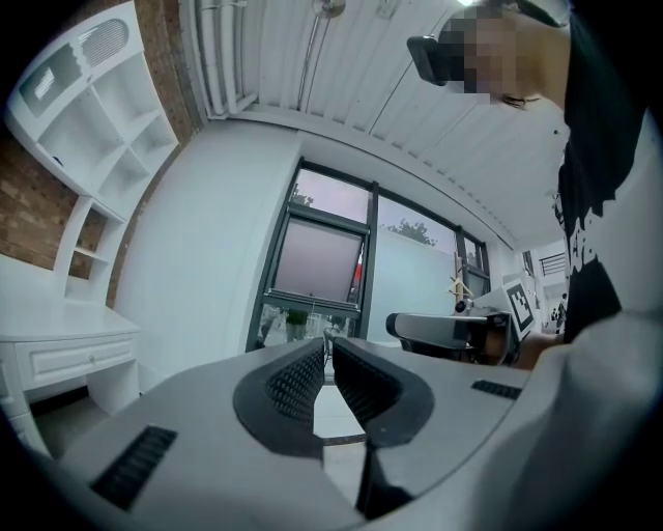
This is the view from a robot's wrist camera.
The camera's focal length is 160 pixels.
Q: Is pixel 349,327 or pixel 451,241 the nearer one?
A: Pixel 349,327.
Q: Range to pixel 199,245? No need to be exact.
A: 3 ft.
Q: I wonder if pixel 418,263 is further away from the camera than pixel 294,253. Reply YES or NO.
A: YES.
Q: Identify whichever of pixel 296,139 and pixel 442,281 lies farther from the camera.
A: Pixel 442,281.
